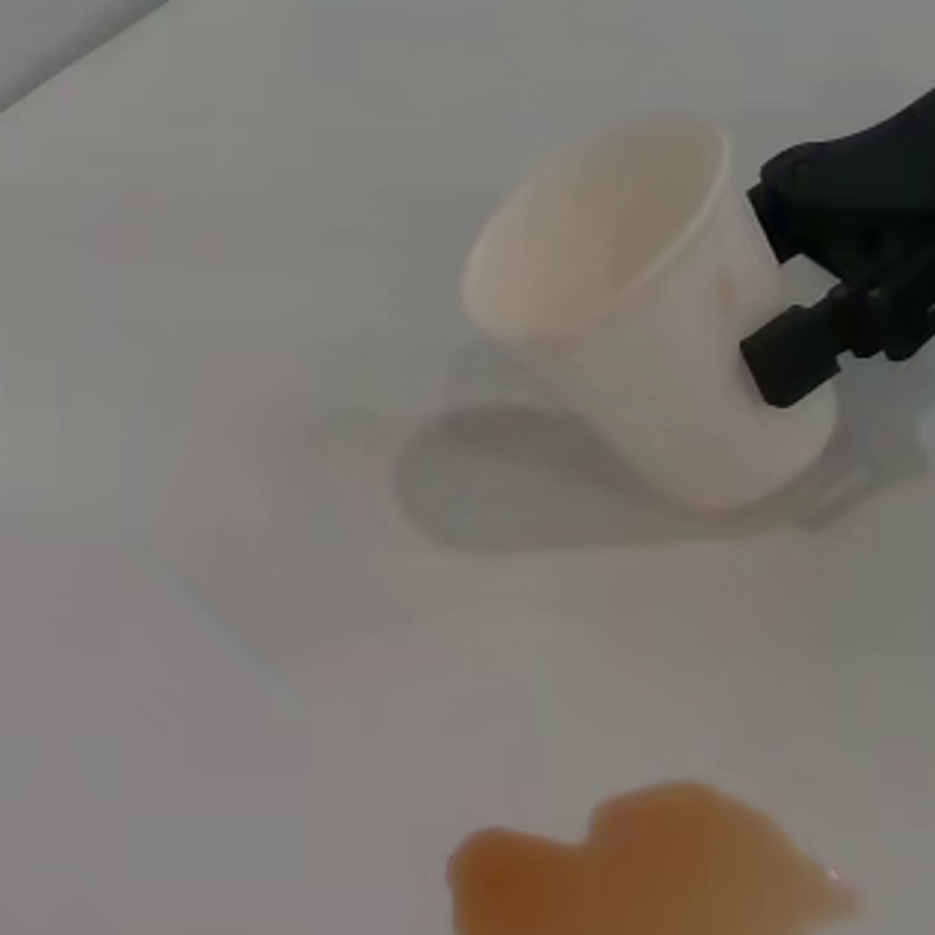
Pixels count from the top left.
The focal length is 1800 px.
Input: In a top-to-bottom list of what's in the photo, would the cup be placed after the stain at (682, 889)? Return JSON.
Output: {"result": "no"}
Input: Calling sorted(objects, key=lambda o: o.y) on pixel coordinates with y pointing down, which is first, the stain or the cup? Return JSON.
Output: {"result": "the cup"}
